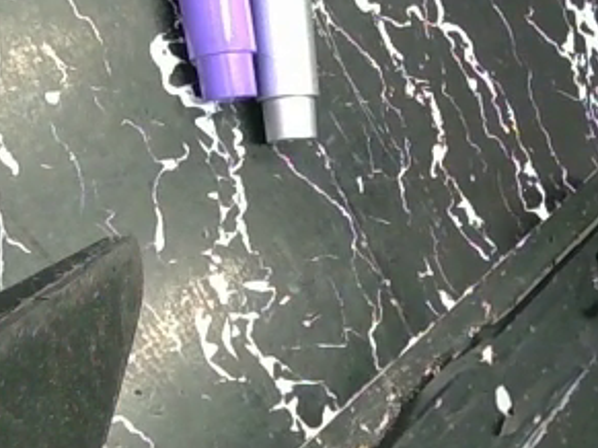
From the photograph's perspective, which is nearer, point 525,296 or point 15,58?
point 15,58

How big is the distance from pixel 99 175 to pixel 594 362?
13.80 inches

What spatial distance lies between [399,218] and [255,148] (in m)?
0.10

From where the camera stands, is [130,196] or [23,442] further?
[130,196]

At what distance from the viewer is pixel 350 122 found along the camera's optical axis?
1.420ft

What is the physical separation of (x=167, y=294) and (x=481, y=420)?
0.688 ft

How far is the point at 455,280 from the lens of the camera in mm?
465

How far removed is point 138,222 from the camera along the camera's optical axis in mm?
362

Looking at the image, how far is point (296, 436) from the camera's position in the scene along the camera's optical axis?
15.58 inches

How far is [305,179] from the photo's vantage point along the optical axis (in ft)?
1.36

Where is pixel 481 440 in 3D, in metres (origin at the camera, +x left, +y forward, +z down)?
(-0.106, 0.466, 0.124)

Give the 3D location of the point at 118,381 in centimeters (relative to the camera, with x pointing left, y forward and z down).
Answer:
(3.1, 14.5, 2.7)

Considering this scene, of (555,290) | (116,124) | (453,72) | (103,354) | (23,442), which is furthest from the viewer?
(555,290)

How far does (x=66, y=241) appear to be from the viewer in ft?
1.13

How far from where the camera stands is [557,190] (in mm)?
526

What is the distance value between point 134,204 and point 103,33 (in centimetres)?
7.7

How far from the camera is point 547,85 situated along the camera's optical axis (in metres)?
0.53

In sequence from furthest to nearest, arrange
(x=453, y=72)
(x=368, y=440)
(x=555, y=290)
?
(x=555, y=290)
(x=453, y=72)
(x=368, y=440)

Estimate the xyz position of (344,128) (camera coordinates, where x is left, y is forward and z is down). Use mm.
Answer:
(-25, 431, -51)

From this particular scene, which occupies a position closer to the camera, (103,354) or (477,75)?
(103,354)

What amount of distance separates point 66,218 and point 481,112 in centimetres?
26.5

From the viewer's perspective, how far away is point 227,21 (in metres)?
0.36

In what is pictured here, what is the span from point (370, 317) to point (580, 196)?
0.674ft
